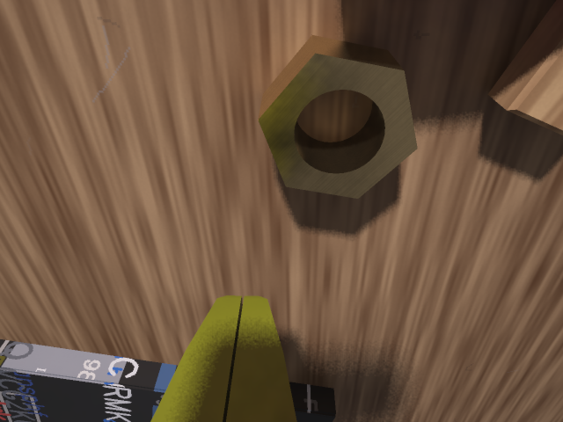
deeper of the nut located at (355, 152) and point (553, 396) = point (553, 396)
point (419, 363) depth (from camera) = 20.0 cm
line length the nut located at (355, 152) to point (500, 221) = 7.0 cm
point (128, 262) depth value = 16.3 cm
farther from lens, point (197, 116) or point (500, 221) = point (500, 221)
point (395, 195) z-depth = 13.9 cm
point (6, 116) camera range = 12.5 cm
